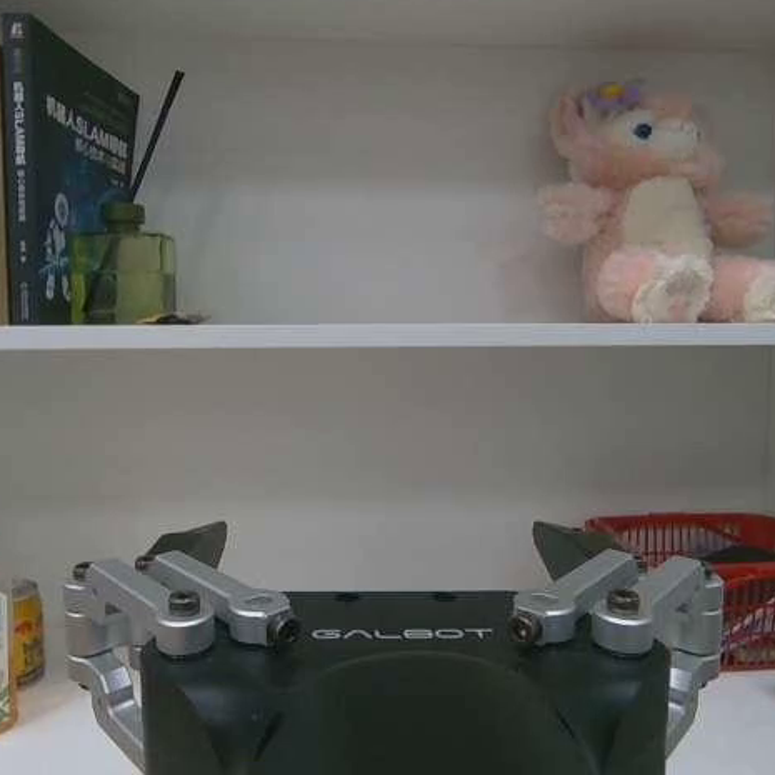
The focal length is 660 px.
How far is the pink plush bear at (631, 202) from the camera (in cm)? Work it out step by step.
Physical span ≈ 24.1 cm
Edges: (540, 202), (767, 202)
Span in pixels = 767 - 540 = 227 px
Depth = focal length * physical span / span in pixels = 660 * 24.1 / 227 = 70.1 cm
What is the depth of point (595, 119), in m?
0.699
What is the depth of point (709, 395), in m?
0.807
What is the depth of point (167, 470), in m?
0.765
